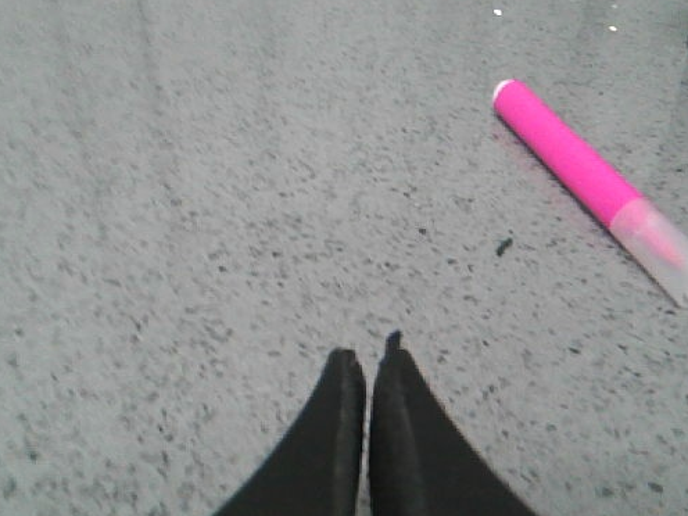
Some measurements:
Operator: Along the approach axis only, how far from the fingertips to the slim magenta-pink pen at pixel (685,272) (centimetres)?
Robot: About 7.7cm.
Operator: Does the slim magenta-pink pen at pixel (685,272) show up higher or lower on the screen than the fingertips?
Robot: In the picture, the slim magenta-pink pen at pixel (685,272) appears higher than the fingertips.
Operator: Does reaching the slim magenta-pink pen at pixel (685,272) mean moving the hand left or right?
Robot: Pretty sure it's right.
